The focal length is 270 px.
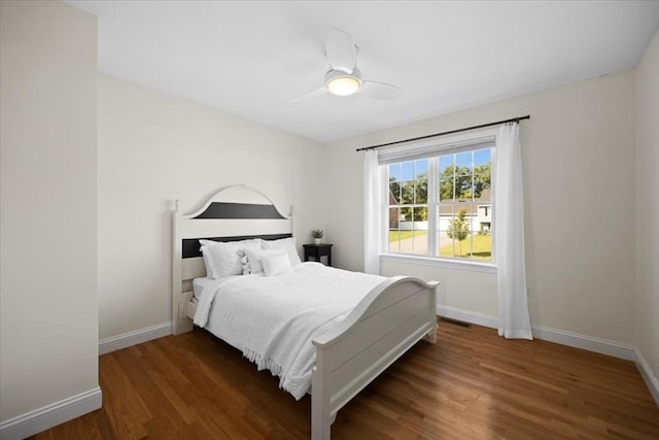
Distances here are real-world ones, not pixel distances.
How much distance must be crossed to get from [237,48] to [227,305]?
2143 millimetres

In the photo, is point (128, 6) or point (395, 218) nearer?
point (128, 6)

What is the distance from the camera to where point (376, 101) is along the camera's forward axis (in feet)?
10.3

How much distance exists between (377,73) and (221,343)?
3.02 meters

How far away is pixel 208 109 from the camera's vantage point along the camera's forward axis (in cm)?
324

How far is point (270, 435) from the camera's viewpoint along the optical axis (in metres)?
1.58

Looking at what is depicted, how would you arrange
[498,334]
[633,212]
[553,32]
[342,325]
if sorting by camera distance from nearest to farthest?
[342,325]
[553,32]
[633,212]
[498,334]

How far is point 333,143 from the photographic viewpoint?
4.71 m

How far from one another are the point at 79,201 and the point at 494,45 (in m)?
3.15

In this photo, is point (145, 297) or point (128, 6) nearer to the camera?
point (128, 6)

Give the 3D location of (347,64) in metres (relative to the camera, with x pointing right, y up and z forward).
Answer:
(0.13, 1.11, 1.92)

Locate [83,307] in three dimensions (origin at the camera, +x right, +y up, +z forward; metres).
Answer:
(-1.59, -0.57, 1.75)

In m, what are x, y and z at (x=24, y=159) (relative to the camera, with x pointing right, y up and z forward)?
(-1.75, 0.35, 1.55)

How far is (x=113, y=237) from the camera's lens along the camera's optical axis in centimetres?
255

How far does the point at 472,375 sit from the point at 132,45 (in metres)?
3.76

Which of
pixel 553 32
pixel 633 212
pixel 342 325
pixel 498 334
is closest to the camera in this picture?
pixel 342 325

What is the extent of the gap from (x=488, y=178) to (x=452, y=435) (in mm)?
2722

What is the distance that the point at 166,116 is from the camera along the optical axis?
9.46 feet

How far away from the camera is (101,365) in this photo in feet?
7.55

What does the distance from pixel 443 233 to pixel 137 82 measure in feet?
12.7

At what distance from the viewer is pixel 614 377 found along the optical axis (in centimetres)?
215

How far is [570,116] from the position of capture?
2.66m

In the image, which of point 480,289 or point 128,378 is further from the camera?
point 480,289
